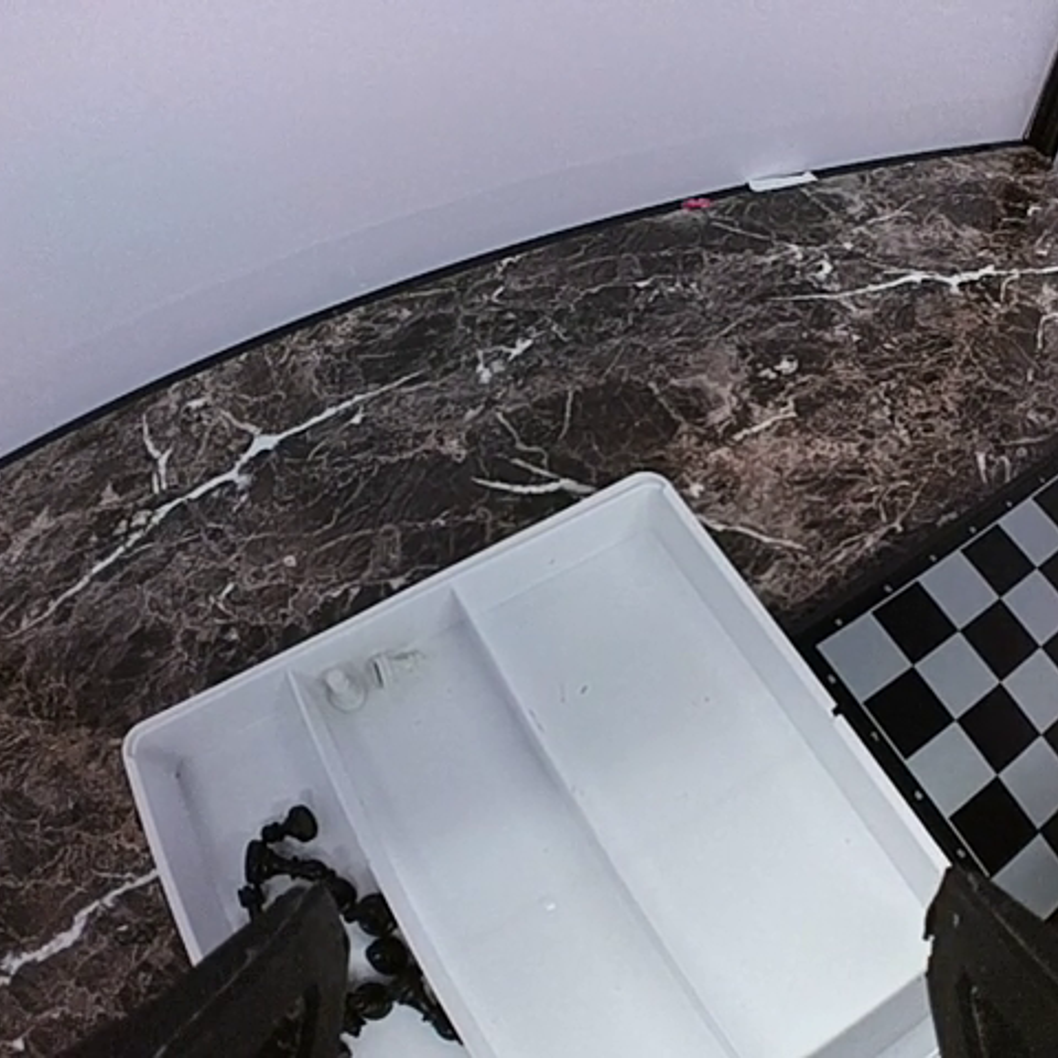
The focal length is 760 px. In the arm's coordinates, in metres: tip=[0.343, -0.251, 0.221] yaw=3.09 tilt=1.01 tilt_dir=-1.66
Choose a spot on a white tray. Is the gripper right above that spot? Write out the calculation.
White tray: at (631, 847)
Going straight down, the gripper lands at: (610, 963)
Gap right in the image ≈ 0.009 m
Gap up in the image ≈ 0.049 m
Image right, in the arm's axes = (cos(yaw), sin(yaw)) = (cos(3.09), sin(3.09)) = (-0.999, 0.052)
Image up, in the arm's axes = (-sin(yaw), cos(yaw)) = (-0.052, -0.999)
Move = gap right × image right + gap up × image up = 0.009 × (-0.999, 0.052) + 0.049 × (-0.052, -0.999) = (-0.012, -0.048) m
Target = tip + move = (0.343, -0.251) + (-0.012, -0.048) = (0.331, -0.299) m
Length of the move = √((-0.012)² + (-0.048)²) = 0.049 m
Lined up (within 0.02 m)? 0.049 ≥ 0.02, so no
